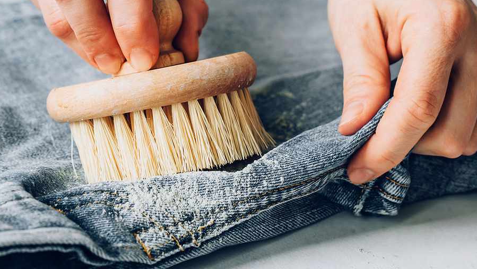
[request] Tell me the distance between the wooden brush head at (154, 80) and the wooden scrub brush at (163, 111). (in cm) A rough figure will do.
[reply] The distance is about 3 centimetres.
